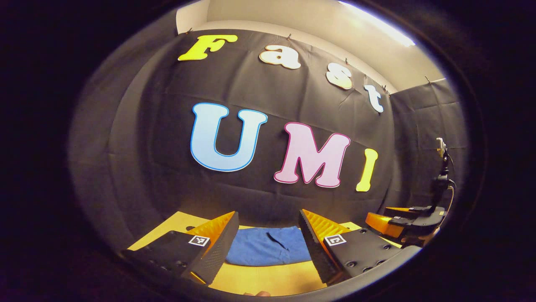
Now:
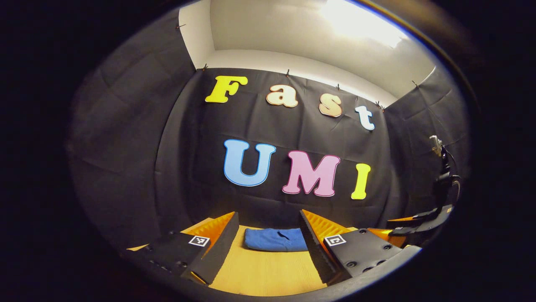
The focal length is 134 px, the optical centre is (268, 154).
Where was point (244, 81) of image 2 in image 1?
[233, 39]
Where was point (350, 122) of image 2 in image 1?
[361, 99]
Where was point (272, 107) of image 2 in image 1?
[266, 66]
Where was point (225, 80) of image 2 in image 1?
[208, 38]
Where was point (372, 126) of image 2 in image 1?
[381, 109]
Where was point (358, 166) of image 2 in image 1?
[367, 151]
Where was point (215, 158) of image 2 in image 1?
[179, 131]
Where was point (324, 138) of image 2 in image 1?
[332, 111]
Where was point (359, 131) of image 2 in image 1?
[369, 110]
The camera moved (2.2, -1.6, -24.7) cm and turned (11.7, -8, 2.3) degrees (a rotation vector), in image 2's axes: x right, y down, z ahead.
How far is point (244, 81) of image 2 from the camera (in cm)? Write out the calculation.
Same point in image 1: (233, 39)
Lens distortion: too large to triangulate
Depth ~ 85.3 cm
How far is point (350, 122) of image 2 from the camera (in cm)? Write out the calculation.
Same point in image 1: (361, 99)
Lens distortion: too large to triangulate
Depth ~ 83.1 cm
